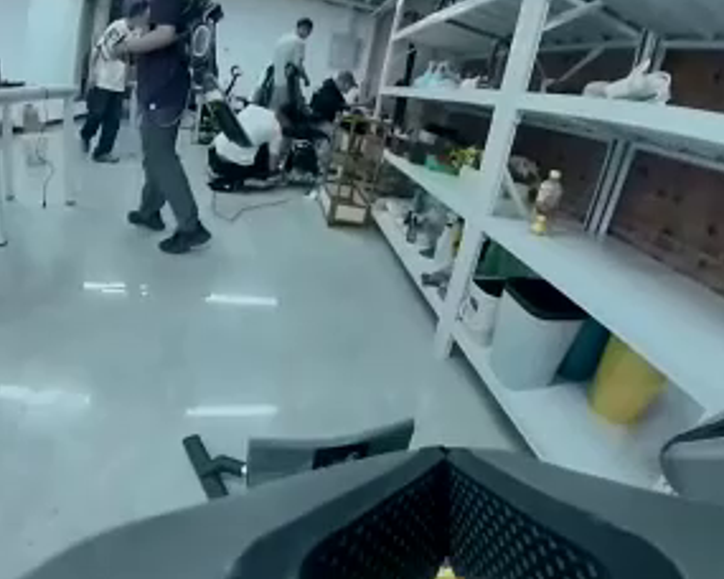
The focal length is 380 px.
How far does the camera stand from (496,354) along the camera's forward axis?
1078 millimetres

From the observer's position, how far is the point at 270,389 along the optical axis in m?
1.204

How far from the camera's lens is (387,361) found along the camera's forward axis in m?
1.412

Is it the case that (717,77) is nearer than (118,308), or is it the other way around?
(717,77)

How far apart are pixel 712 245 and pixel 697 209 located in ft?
0.463

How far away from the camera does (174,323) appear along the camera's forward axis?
4.651ft

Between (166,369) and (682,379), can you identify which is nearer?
(682,379)

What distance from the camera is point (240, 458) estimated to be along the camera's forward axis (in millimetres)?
953

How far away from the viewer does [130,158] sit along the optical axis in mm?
3553

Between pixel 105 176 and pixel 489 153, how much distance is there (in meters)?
3.128

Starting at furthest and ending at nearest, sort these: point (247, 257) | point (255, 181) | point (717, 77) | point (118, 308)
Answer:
point (255, 181) → point (247, 257) → point (118, 308) → point (717, 77)

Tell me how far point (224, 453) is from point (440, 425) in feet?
2.041

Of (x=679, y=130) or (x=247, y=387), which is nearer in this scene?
(x=679, y=130)

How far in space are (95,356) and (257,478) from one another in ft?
3.150

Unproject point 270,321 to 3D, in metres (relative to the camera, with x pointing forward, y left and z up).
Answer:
(1.542, 0.364, -0.126)

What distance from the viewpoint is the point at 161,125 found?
177.3 centimetres

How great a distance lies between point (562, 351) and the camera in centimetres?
97.3

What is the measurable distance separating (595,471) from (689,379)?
405 millimetres

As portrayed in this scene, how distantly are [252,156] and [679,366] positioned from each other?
3134 millimetres

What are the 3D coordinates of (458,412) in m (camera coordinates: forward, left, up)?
(1.200, -0.305, -0.409)

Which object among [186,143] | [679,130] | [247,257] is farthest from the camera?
[186,143]

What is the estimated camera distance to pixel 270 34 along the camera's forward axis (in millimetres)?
4822

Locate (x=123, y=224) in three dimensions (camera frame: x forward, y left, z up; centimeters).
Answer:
(213.5, 141.0, 35.8)
